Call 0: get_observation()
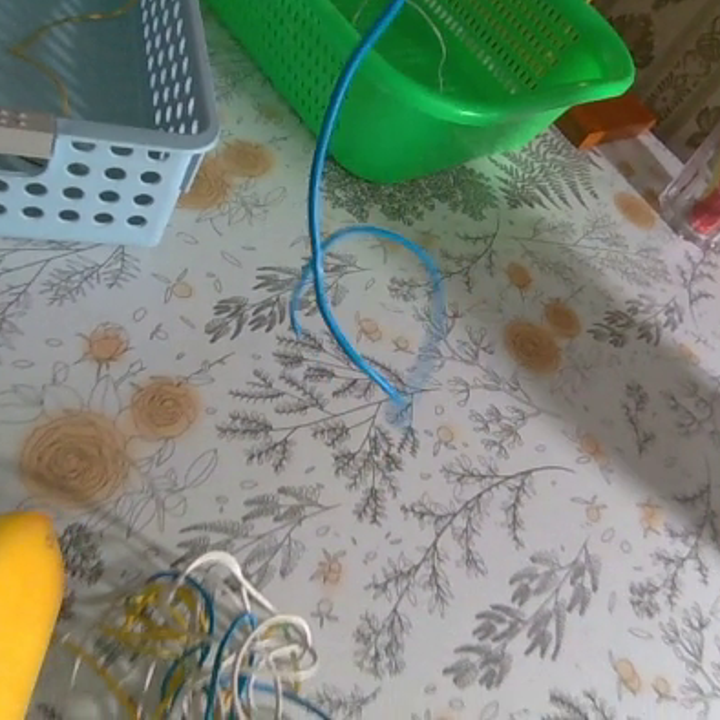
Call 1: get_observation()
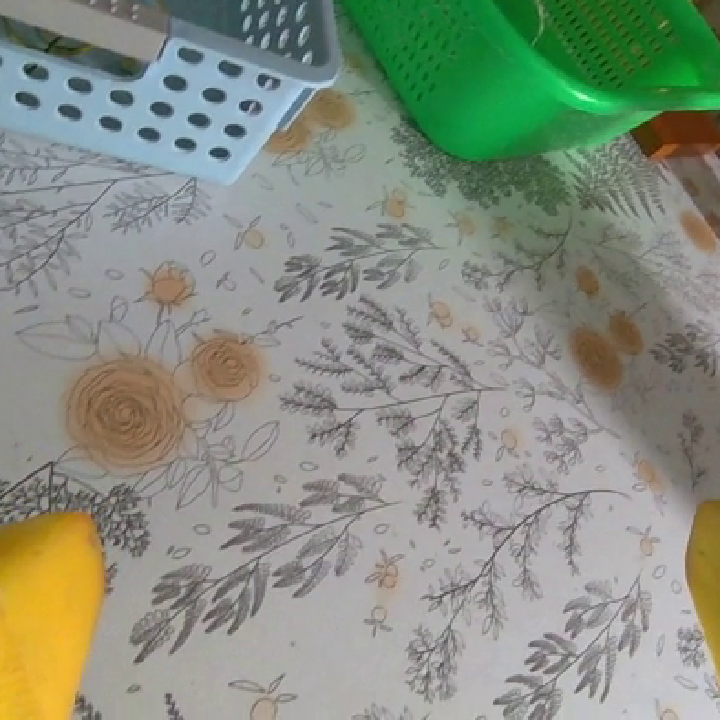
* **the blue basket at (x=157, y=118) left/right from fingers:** Left by 0.087 m
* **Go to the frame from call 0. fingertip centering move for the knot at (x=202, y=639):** Left by 0.066 m, down by 0.154 m
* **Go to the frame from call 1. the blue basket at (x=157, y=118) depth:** 0.270 m
